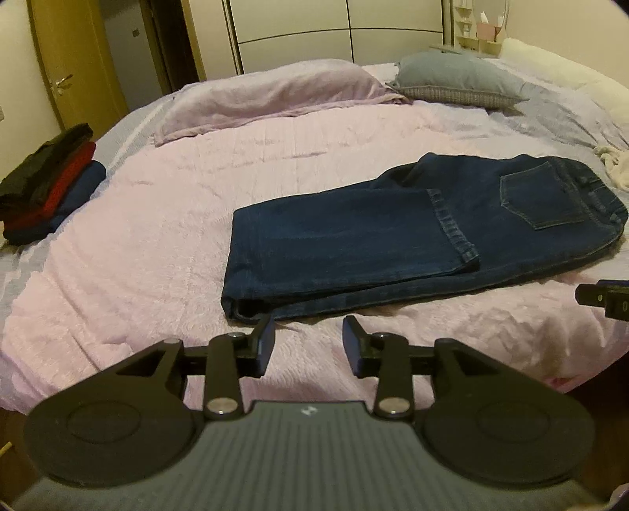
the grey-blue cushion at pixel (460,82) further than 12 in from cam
yes
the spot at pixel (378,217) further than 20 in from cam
no
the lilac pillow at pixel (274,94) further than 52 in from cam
no
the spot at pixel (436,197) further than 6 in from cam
yes
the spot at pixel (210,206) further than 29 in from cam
no
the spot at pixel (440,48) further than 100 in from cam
no
